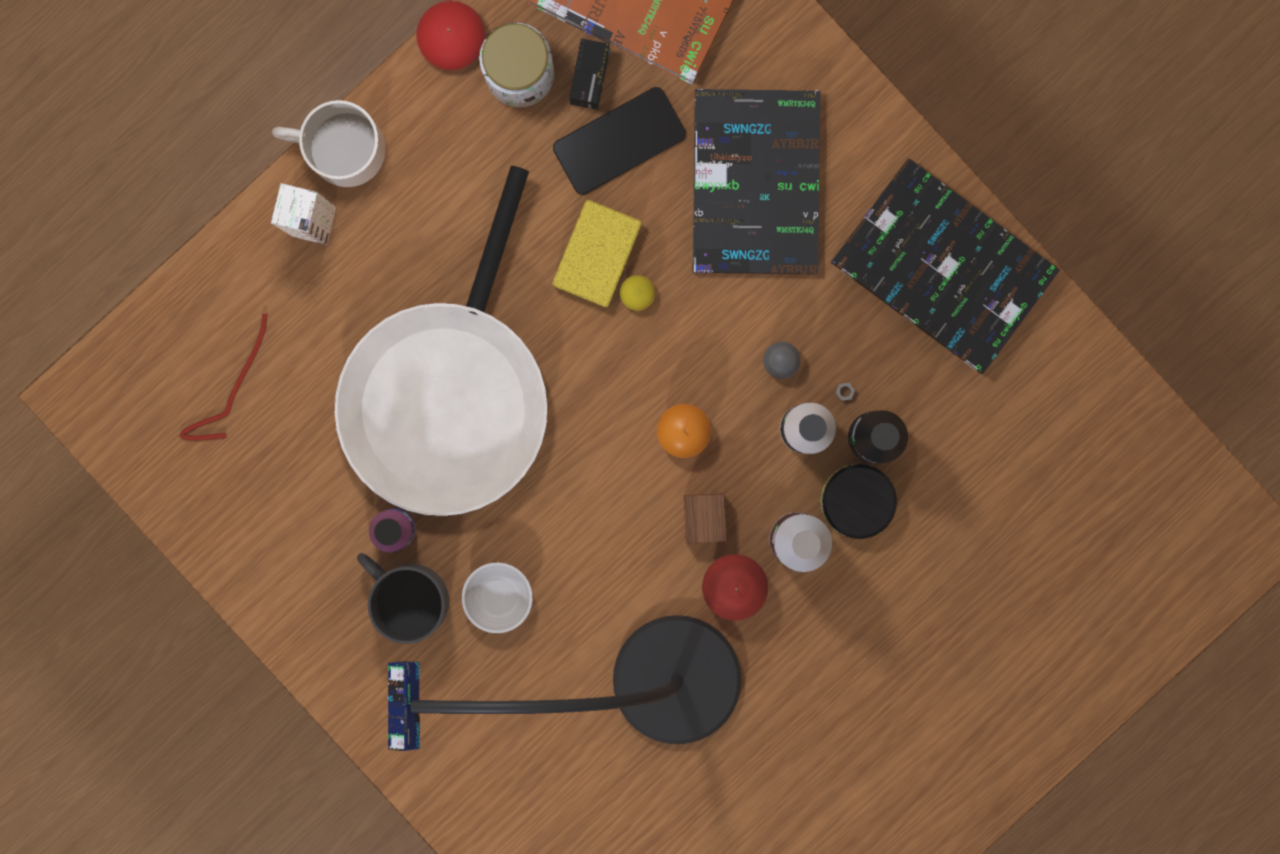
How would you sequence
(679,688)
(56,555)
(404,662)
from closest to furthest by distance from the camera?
(404,662), (679,688), (56,555)

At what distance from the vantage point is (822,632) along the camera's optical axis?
339.7cm

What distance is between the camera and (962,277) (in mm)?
3374

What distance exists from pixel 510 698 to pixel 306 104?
103.8cm

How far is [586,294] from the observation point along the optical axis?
3.37 meters

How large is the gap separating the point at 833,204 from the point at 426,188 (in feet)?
1.53

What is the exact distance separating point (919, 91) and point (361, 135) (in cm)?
96.4

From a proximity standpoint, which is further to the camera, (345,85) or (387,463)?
(345,85)

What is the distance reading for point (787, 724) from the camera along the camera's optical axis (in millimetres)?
3396

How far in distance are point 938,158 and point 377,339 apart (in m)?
0.67

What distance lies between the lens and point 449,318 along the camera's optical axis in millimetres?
3374

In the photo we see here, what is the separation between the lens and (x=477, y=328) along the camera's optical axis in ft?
11.09

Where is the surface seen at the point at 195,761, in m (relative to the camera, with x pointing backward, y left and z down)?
(-4.039, 0.605, 0.455)

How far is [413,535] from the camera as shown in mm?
3365

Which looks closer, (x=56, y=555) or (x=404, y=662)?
(x=404, y=662)

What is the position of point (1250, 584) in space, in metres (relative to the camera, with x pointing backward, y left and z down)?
(-3.398, -0.699, 0.180)

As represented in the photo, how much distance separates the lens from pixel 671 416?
10.985ft
